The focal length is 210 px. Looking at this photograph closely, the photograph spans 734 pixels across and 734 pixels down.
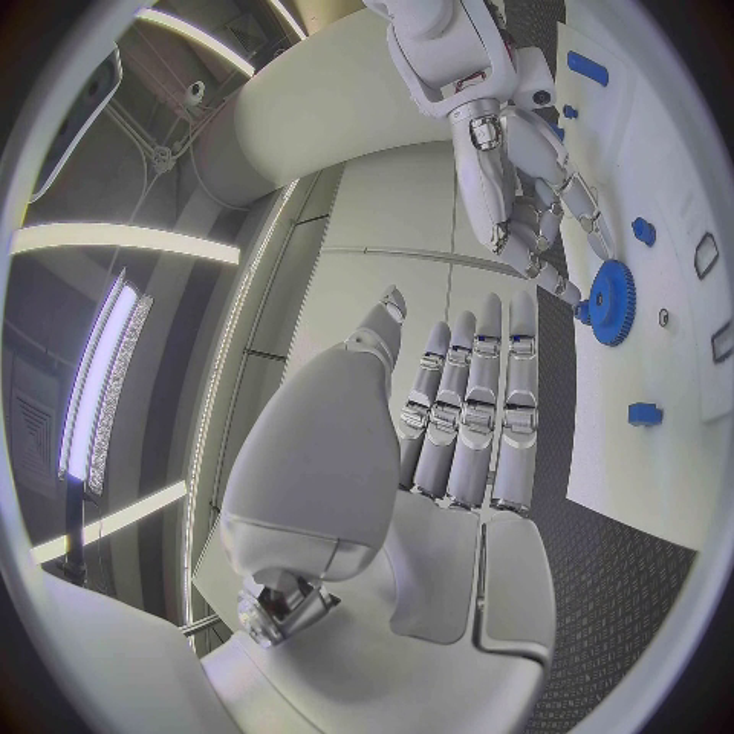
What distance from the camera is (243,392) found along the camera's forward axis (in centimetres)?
122.0

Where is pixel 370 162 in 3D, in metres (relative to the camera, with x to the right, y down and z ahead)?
(0.007, -1.009, 1.025)

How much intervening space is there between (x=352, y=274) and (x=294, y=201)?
0.943m

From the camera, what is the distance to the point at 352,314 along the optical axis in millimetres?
871

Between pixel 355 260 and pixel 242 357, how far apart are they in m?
0.975

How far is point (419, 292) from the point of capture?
2.590 feet

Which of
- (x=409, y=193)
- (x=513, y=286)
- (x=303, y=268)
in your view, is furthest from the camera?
(x=303, y=268)

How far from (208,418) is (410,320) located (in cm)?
123.6

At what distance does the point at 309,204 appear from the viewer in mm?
1338

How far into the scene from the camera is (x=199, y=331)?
991mm

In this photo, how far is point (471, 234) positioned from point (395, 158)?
635 millimetres

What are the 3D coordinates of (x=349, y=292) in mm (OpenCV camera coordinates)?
(-90, -275, 896)

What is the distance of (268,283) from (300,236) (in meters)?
0.351

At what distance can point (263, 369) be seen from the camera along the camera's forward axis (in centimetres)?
119.3

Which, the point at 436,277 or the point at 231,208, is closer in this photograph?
the point at 436,277

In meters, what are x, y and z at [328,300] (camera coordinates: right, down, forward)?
(-0.193, -0.257, 0.928)

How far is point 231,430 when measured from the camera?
47.23 inches

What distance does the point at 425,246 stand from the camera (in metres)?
0.813

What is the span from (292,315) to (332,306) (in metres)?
0.446

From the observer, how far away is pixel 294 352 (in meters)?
0.945

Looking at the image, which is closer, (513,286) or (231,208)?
(513,286)

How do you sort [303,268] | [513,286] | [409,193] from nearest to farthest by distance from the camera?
1. [513,286]
2. [409,193]
3. [303,268]

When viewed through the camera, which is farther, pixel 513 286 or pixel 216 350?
pixel 216 350
